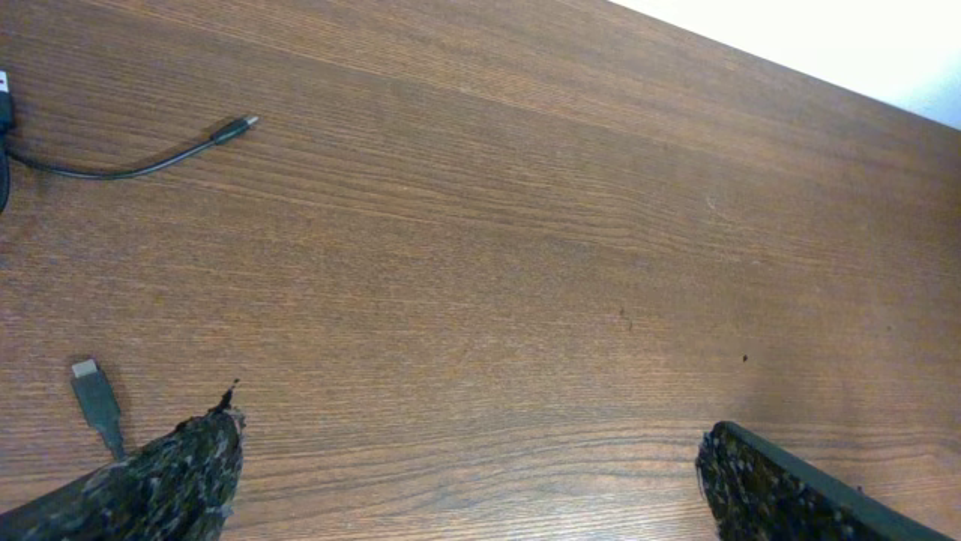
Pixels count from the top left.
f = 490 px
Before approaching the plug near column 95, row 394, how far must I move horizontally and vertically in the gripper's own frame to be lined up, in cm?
left: 17.5 centimetres; down: 7.5 centimetres
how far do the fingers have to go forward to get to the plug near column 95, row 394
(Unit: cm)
approximately 10.1 centimetres
